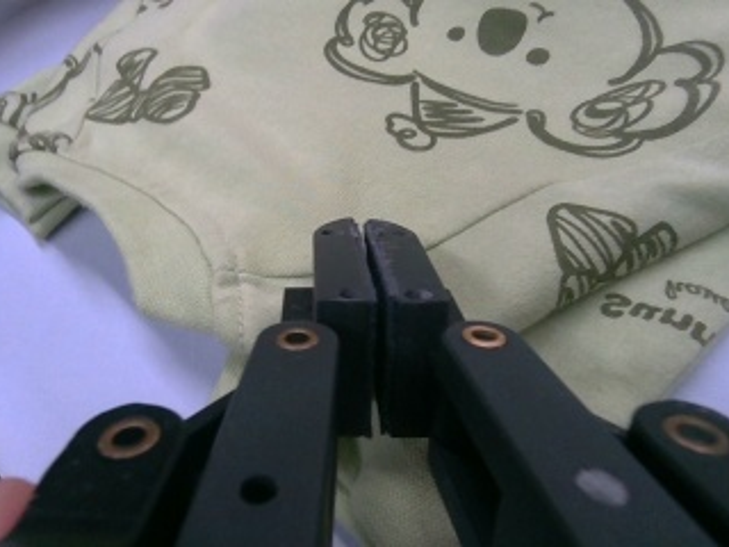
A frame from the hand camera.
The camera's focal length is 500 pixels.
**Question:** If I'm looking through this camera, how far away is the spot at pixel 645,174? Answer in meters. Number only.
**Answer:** 0.101

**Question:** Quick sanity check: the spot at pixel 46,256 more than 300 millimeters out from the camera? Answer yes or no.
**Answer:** no

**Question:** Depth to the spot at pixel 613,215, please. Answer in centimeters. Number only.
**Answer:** 9.5

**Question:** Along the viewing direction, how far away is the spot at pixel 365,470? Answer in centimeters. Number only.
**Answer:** 8.6

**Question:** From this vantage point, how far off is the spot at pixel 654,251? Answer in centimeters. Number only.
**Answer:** 9.6

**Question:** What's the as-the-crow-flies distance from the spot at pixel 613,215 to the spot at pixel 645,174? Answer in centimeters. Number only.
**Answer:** 1.4

